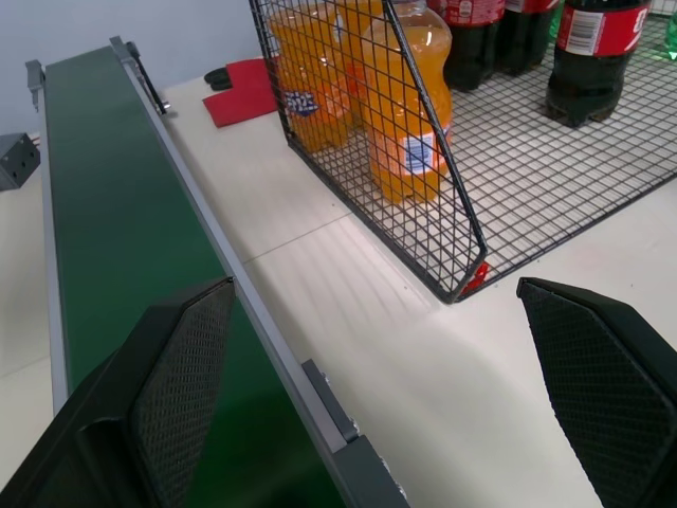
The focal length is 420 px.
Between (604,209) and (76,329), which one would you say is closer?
(76,329)

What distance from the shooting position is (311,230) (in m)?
0.347

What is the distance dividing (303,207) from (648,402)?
1.056 feet

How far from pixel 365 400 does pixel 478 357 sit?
7.1 centimetres

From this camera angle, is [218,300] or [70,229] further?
[70,229]

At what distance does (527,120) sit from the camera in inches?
16.09

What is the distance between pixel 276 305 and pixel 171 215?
95mm

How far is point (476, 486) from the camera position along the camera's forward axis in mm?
197

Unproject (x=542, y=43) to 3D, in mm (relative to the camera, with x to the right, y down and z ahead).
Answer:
(216, -225, 439)

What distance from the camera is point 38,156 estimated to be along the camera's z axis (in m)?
0.460

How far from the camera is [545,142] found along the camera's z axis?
379mm

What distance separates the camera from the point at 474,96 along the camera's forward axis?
45.2cm

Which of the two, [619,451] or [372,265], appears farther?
[372,265]

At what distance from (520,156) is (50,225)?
368 mm

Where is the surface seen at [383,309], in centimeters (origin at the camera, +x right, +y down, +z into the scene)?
(3.0, 3.6, 27.9)

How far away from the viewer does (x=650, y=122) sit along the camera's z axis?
0.377 meters

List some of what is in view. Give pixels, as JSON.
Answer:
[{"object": "dark-green belt", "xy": [117, 212]}]

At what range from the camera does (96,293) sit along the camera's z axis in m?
0.205
